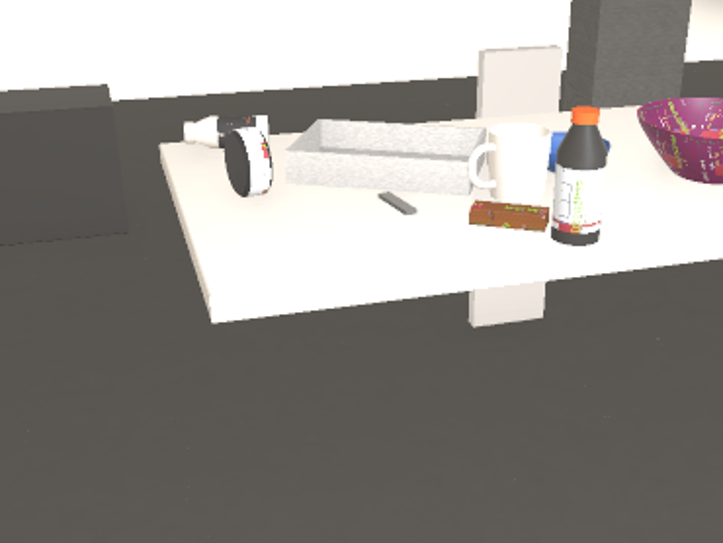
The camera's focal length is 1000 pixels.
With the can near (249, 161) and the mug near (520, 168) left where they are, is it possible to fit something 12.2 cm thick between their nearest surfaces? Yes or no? yes
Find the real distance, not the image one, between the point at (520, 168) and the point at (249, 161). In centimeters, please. 33.2
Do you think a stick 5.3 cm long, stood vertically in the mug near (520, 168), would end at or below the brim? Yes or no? yes
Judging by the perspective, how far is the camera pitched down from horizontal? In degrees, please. 23
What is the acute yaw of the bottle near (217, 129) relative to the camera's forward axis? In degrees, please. 88
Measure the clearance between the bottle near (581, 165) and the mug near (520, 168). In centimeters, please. 9.1
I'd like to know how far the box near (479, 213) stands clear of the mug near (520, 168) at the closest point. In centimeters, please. 4.2
